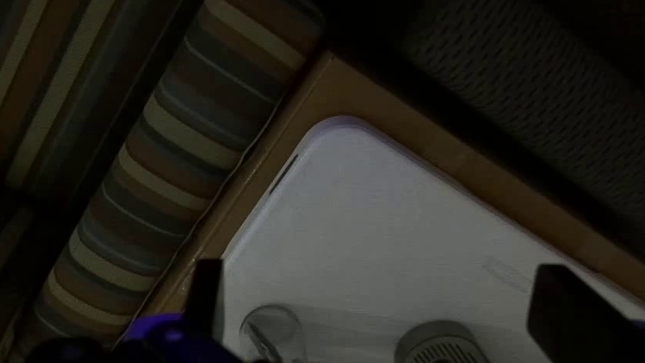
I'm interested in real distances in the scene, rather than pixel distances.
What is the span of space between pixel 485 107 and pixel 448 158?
0.225 ft

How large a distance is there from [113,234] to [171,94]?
192 millimetres

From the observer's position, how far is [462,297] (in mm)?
712

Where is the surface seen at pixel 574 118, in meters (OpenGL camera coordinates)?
(0.277, 0.069, -0.660)

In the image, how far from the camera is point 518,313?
28.88 inches

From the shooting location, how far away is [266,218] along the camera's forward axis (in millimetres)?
639

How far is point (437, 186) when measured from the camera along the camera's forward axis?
0.65 m

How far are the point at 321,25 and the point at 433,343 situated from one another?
40.0 centimetres

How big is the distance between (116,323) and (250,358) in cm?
21.9

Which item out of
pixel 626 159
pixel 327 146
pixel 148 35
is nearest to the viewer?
pixel 327 146

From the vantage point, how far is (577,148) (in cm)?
67.7

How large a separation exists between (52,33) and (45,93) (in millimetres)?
87

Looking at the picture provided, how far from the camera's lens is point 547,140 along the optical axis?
2.200 feet

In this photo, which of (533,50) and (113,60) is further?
(113,60)

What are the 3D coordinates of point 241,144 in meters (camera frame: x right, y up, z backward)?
(-0.097, 0.044, -0.677)

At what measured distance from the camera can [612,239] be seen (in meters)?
0.78

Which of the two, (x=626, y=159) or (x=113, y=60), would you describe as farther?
(x=113, y=60)

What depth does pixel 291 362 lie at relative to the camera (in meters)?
0.63

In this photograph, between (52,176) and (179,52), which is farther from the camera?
(52,176)

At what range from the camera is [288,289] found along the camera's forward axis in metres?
0.68

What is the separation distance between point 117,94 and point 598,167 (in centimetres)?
64.5

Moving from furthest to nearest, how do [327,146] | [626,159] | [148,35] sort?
1. [148,35]
2. [626,159]
3. [327,146]

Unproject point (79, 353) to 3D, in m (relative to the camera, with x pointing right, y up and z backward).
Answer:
(-0.045, -0.032, -0.101)
